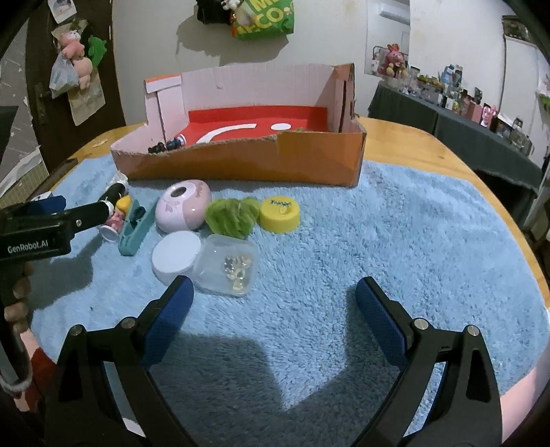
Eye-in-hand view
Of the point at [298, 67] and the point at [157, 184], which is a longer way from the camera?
the point at [298, 67]
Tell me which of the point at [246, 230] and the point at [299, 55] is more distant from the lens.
the point at [299, 55]
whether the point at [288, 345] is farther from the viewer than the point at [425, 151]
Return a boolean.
false
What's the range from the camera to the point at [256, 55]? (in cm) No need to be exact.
99 cm
